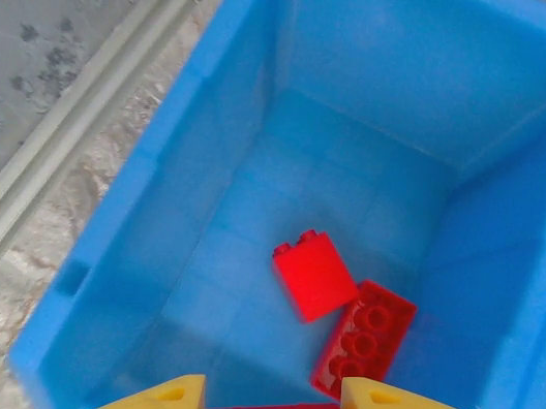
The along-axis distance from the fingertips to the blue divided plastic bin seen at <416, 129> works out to 181 mm.
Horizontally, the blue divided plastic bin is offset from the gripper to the right.
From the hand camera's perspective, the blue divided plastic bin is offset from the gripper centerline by 32 mm up.
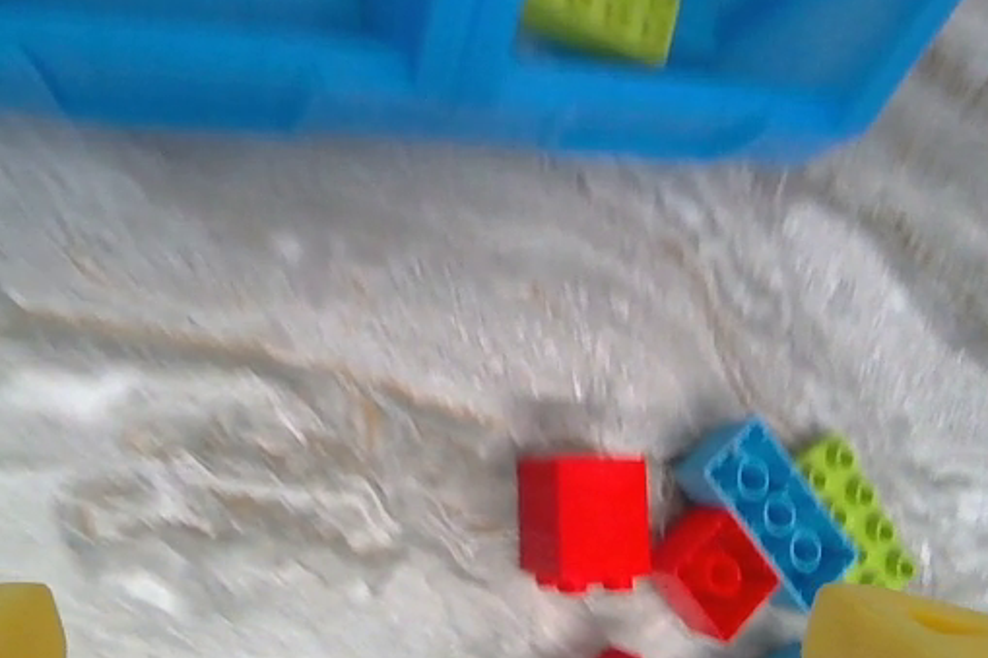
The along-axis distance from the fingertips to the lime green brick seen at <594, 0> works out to 240 mm.
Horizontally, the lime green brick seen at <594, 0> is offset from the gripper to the right.
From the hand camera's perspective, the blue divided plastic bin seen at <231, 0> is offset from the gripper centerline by 65 mm up.
